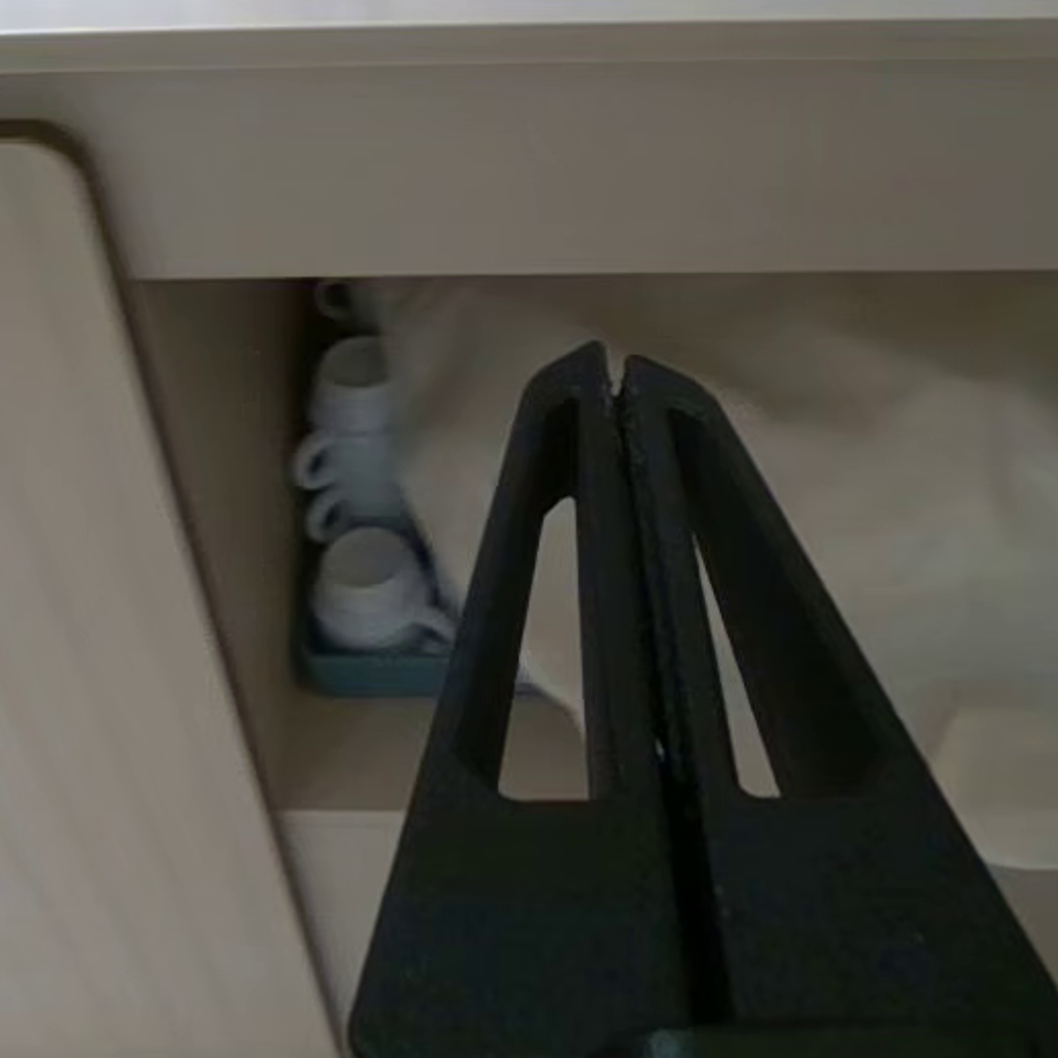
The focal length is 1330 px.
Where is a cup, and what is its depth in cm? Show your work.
Position in the image: (376, 607)
Endpoints: (310, 589), (433, 589)
Size in pixels = 433 - 310 = 123 px
Real size: about 7.5 cm
Depth = focal length * real size / size in pixels = 1330 * 7.5 / 123 = 81.1 cm
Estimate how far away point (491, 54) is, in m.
0.438
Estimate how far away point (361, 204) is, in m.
0.483
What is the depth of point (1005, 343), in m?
0.717
